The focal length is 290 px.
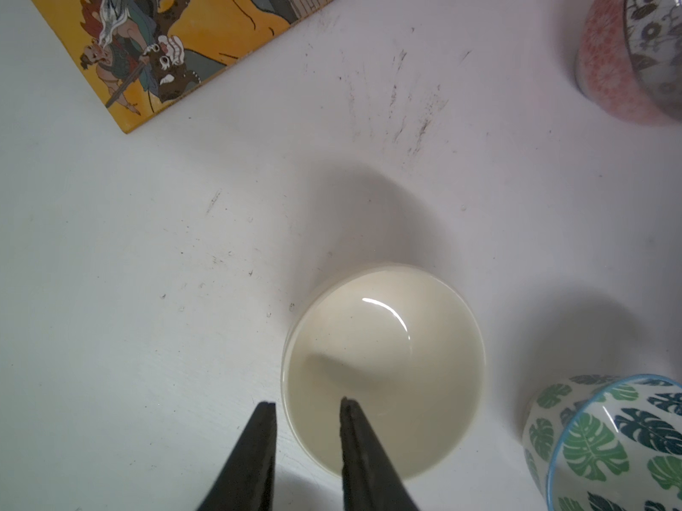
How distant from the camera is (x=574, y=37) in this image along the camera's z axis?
235mm

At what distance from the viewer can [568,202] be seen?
0.807 feet

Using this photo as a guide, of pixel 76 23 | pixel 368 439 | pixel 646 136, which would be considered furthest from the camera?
pixel 646 136

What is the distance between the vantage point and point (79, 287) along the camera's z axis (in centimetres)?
17.1

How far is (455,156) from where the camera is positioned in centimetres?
22.2

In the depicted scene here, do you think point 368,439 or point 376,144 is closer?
point 368,439

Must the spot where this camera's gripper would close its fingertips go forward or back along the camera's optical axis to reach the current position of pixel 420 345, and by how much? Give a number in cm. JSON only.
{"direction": "forward", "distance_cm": 10.5}

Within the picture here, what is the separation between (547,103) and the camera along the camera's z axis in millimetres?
235

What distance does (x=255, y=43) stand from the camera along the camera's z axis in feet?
0.588

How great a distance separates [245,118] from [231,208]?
5.7 cm

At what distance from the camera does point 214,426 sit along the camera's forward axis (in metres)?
0.198

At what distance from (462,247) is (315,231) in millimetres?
113

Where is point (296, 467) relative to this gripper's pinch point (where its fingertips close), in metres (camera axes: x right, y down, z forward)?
(-0.024, 0.100, 0.119)

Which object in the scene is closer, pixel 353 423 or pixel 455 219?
pixel 353 423

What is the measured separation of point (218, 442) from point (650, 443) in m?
0.297

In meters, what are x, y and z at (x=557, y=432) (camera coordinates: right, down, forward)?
(0.125, 0.097, 0.185)

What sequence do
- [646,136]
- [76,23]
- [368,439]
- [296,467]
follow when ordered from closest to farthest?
[368,439], [76,23], [296,467], [646,136]

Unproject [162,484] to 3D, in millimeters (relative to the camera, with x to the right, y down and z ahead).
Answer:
(-128, 154, 193)

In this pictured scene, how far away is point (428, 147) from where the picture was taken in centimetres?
21.6

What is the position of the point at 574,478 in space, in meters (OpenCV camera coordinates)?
(0.168, 0.153, 0.232)

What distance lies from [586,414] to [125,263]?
34.3 cm

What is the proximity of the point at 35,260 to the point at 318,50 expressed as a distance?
0.744 ft

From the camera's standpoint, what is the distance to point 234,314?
0.195 metres

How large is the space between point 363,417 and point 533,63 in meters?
0.266

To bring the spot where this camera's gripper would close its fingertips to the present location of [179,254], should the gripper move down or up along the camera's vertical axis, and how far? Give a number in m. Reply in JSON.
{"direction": "up", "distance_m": 0.050}

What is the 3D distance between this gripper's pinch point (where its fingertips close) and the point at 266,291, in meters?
0.115

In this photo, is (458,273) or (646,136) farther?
(646,136)
